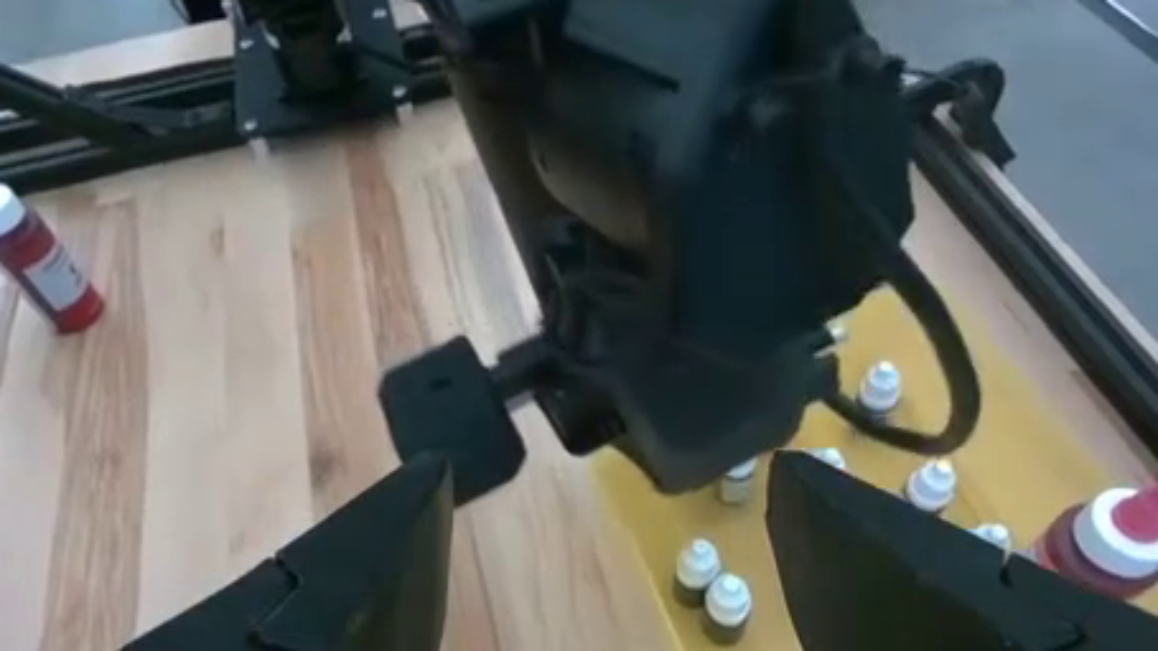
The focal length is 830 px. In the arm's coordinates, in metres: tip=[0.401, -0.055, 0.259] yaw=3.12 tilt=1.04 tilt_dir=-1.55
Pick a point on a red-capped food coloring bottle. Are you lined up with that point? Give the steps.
Red-capped food coloring bottle: at (11, 232)
Spot straight below the gripper: below the picture
Error right in the picture ≈ -0.304 m
Error up in the picture ≈ 0.270 m
Picture right, in the arm's axes = (cos(yaw), sin(yaw)) = (cos(3.12), sin(3.12)) = (-1.000, 0.022)
Picture up, in the arm's axes = (-sin(yaw), cos(yaw)) = (-0.022, -1.000)
Move = error right × picture right + error up × picture up = -0.304 × (-1.000, 0.022) + 0.270 × (-0.022, -1.000) = (0.298, -0.277) m
Target = tip + move = (0.401, -0.055) + (0.298, -0.277) = (0.699, -0.332) m
Length of the move = √(0.298² + (-0.277)²) = 0.407 m
Lined up (within 0.02 m)? 0.407 ≥ 0.02, so no
